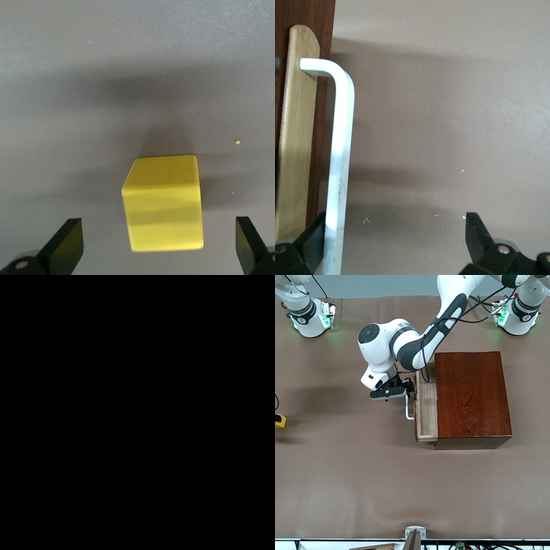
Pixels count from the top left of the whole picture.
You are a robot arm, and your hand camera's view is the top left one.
(1) What is the up/down distance the TCP must travel in the tool frame to align with the yellow block near (162, 203)?
Solution: Roughly 0.4 inches up.
(2) How far left or right should I steer the arm to line up with the yellow block near (162, 203)?
Solution: It comes to 0.1 inches to the right.
